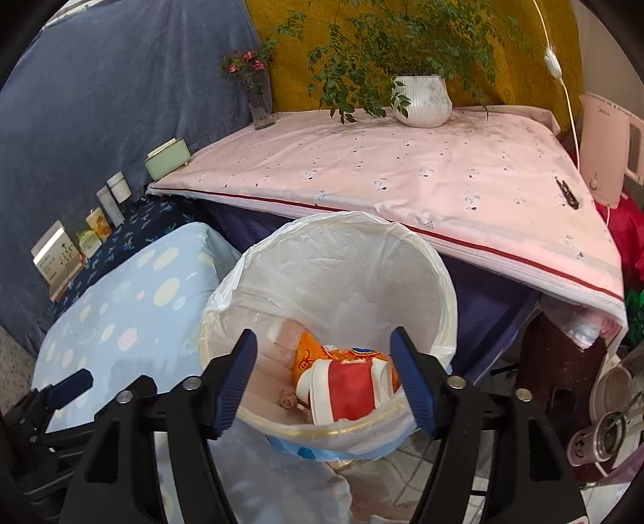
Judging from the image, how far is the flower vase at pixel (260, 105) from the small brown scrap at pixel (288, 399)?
Close to 113.2 cm.
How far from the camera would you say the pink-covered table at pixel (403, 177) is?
Maybe 31.9 cm.
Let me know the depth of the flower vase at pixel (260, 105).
91.9 cm from the camera.
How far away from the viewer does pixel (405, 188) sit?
Roughly 29.4 cm.
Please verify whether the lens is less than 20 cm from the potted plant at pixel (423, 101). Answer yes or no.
No.
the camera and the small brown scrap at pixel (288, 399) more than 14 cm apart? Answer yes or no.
Yes.
